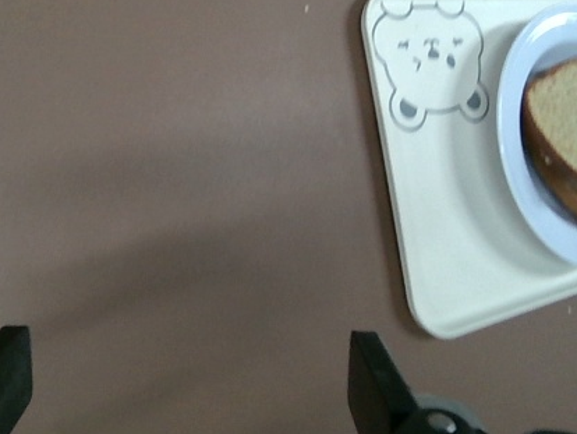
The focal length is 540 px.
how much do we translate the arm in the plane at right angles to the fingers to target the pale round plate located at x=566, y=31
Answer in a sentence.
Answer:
The lateral and vertical move bringing the gripper in line with the pale round plate is 11.7 inches right and 5.5 inches up.
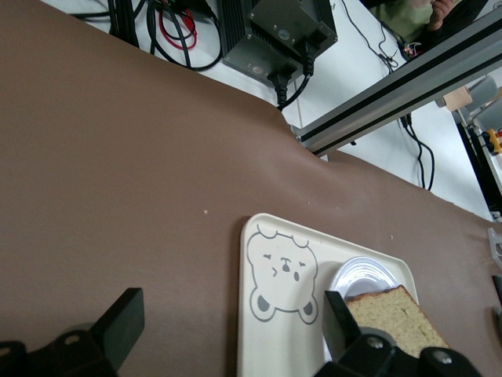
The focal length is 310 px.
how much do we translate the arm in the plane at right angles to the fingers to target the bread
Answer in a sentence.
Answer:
The lateral and vertical move bringing the gripper in line with the bread is 7.2 inches right and 4.1 inches down.
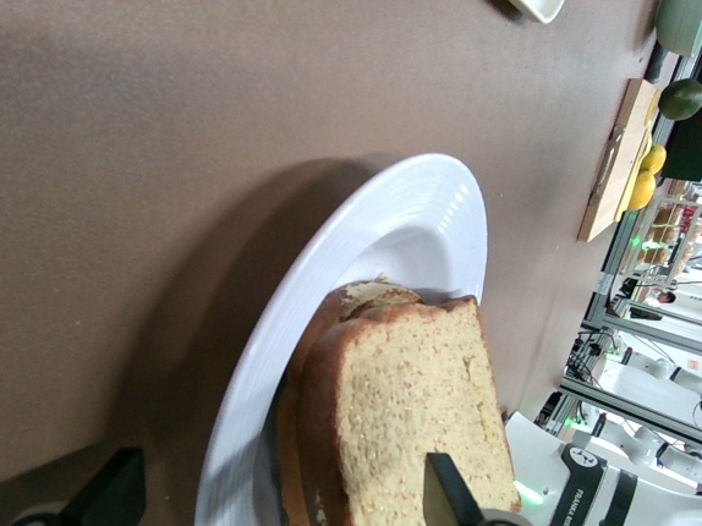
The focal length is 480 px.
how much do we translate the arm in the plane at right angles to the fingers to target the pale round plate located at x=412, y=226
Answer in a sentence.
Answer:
The lateral and vertical move bringing the gripper in line with the pale round plate is 2.1 inches right and 3.5 inches up.
